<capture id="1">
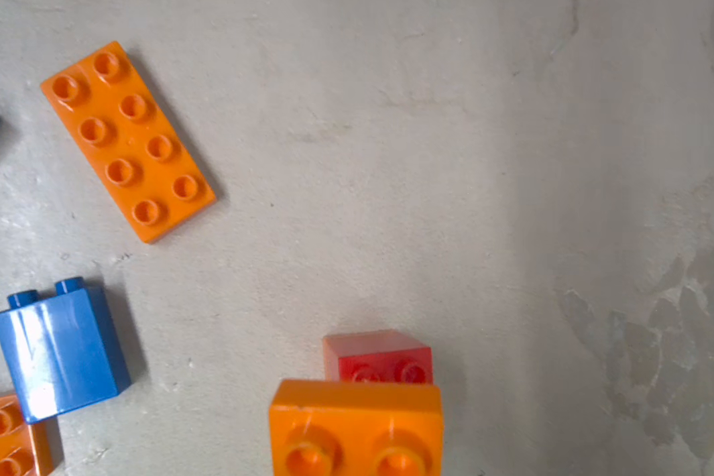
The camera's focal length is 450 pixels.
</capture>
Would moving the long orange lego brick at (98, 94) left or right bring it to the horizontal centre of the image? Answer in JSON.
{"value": "right"}
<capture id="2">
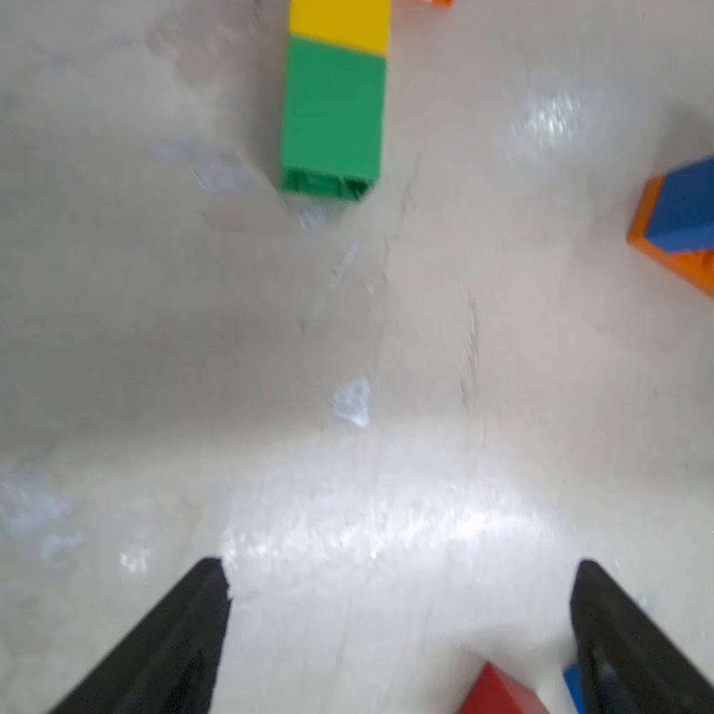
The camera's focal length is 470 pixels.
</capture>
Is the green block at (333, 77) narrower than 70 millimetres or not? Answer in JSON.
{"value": true}
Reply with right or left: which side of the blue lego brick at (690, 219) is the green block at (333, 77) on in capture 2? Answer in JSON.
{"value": "left"}
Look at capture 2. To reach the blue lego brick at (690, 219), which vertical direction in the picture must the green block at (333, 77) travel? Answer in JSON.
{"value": "down"}
